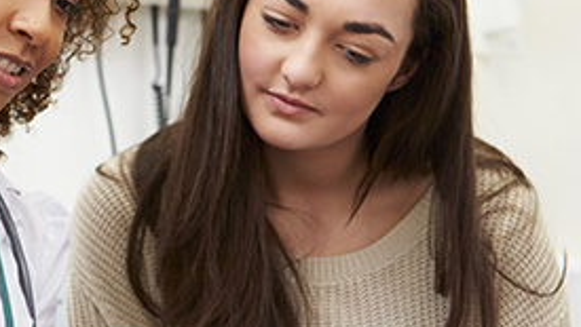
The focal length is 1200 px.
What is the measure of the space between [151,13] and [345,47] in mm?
768

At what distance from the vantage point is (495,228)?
57.2 inches

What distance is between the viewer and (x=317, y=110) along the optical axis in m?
1.28

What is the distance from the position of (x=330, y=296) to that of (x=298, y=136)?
0.73 ft

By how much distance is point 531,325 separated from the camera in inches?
56.2

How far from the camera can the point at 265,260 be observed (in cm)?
134

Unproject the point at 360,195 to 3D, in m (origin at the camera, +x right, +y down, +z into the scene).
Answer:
(0.08, 0.04, 1.46)

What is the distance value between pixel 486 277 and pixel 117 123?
2.59ft

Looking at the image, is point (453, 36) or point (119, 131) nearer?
point (453, 36)

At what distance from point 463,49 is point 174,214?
0.38 metres

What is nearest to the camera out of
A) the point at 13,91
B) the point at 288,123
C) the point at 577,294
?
the point at 13,91

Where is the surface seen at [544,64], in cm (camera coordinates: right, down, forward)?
(49, -19, 240)

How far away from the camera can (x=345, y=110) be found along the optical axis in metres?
1.29

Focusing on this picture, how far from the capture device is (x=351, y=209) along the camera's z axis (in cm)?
146

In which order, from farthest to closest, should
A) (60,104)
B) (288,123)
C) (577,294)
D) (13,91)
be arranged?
1. (577,294)
2. (60,104)
3. (288,123)
4. (13,91)

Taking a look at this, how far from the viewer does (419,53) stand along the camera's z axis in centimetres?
139

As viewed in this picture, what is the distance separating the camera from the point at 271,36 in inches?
50.3

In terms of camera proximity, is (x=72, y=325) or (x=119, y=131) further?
(x=119, y=131)

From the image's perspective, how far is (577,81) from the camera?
2.44 metres

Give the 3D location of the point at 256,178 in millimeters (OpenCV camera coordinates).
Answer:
(-39, 17, 1371)

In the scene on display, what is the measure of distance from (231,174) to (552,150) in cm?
123

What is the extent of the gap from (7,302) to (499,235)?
2.11 feet

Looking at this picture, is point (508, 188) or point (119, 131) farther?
point (119, 131)
